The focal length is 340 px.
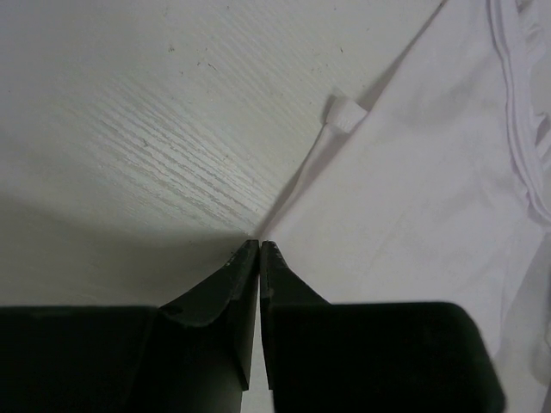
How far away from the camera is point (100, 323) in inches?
1.30

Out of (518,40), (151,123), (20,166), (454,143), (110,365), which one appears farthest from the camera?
(518,40)

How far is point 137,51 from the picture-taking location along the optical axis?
0.114 meters

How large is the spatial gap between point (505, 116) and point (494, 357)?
0.292 meters

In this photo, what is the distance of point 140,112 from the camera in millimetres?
118

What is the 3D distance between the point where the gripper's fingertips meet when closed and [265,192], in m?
0.027

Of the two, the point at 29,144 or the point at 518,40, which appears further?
the point at 518,40

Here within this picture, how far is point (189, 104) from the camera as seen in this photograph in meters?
0.128

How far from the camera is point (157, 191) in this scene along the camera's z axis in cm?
12.6

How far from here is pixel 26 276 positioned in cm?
10.6

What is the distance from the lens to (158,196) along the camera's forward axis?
0.127 m

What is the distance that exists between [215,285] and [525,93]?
13.67 inches

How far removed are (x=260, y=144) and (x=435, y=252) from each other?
0.584ft

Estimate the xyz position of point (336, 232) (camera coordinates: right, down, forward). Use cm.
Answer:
(3.7, 1.2, 18.5)

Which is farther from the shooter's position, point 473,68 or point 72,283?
point 473,68

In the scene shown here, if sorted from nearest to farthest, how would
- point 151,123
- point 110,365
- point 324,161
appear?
point 110,365 < point 151,123 < point 324,161

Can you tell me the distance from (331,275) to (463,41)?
19.7 centimetres

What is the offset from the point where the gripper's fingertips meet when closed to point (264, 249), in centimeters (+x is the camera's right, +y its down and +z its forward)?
(0.3, -0.2, -1.9)

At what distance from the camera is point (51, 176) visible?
10.6 cm

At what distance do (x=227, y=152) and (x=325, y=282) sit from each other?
9.3 cm

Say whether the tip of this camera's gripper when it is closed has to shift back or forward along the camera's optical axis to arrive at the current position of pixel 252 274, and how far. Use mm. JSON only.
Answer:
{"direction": "back", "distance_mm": 31}

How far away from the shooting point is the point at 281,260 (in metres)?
0.116

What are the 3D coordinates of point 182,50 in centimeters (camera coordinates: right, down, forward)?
(-3.2, -6.0, 12.3)

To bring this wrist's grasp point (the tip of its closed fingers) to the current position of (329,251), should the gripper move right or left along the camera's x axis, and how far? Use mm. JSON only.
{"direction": "right", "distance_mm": 38}

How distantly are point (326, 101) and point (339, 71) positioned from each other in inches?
0.70

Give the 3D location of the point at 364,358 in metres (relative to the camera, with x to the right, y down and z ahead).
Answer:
(0.009, 0.014, 0.031)

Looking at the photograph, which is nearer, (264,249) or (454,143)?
(264,249)
